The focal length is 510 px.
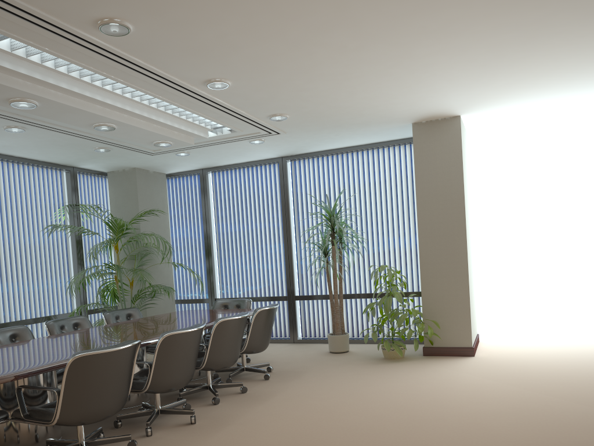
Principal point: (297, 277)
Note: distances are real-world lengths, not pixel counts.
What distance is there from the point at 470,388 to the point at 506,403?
585 mm

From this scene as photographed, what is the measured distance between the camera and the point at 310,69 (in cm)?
450

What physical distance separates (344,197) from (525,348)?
11.3 feet

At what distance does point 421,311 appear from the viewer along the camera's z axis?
770 centimetres

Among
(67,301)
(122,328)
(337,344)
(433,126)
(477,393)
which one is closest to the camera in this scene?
(477,393)

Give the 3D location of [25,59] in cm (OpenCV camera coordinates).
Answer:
(-208, -167, 392)

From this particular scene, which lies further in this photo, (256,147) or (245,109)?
(256,147)

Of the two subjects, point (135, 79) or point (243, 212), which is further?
point (243, 212)

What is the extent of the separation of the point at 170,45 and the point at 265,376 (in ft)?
11.9

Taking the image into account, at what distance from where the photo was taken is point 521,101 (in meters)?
5.95

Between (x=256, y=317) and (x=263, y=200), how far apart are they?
3.34m

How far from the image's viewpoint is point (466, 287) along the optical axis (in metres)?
6.50

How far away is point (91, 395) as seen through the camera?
353 cm

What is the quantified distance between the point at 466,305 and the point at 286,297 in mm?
3009

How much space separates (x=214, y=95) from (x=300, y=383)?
316cm

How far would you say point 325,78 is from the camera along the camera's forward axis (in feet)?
15.6

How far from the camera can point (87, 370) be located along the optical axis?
347cm

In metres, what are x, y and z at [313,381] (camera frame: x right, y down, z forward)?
(0.19, 1.17, 5.73)

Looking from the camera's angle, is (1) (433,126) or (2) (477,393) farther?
(1) (433,126)

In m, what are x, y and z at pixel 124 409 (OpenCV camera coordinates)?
(-1.72, 1.31, 5.09)

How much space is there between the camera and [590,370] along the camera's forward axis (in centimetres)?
544

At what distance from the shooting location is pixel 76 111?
4668mm

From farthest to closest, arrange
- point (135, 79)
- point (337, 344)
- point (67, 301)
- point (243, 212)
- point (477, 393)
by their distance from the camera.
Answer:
point (243, 212)
point (67, 301)
point (337, 344)
point (477, 393)
point (135, 79)
